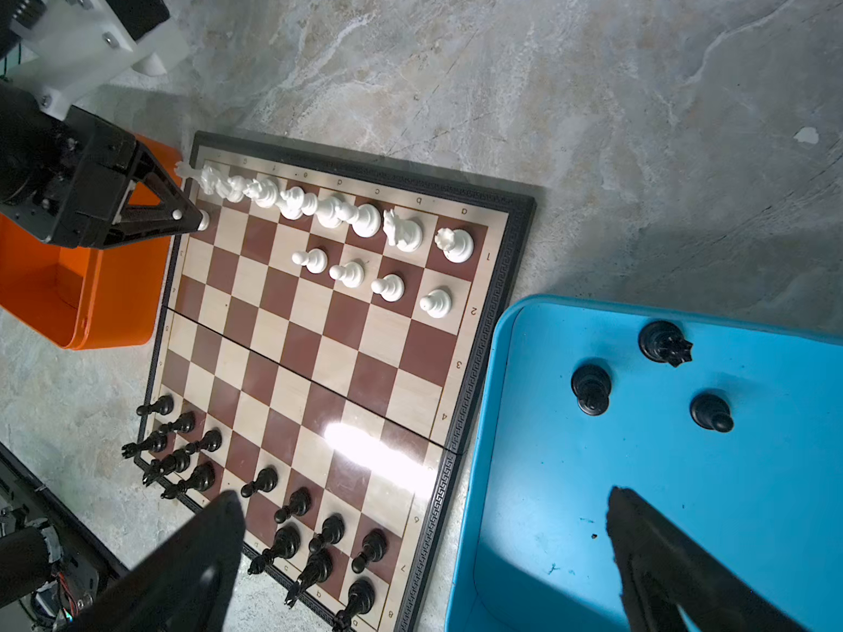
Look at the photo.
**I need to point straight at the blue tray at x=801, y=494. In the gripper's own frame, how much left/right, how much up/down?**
Right: 0.172 m, then down: 0.060 m.

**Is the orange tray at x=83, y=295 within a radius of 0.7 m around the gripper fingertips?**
Yes.

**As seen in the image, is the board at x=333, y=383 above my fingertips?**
Yes.

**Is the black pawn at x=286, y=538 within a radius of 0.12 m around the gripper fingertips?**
No.

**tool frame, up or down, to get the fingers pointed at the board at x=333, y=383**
Down.

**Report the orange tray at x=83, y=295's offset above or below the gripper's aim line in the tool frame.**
Down: 0.044 m.

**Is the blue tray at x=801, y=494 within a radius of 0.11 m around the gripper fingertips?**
No.

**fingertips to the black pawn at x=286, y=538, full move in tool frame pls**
Left: 0.093 m, then down: 0.168 m, then forward: 0.099 m.

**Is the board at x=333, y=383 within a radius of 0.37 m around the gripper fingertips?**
Yes.

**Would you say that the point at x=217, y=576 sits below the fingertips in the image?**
Yes.

